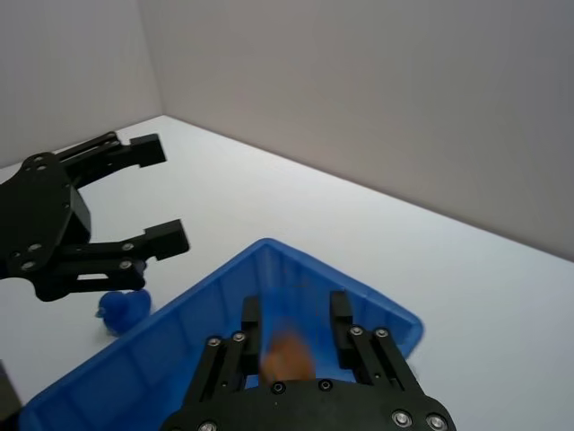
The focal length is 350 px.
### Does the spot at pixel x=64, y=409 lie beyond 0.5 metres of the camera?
no

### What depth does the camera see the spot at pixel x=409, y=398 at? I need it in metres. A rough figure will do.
0.10

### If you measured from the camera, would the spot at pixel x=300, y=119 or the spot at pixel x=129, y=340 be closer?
spot at pixel x=129, y=340

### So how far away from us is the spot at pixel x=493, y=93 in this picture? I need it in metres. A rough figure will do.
0.40

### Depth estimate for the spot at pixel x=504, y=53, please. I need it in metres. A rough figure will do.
0.37

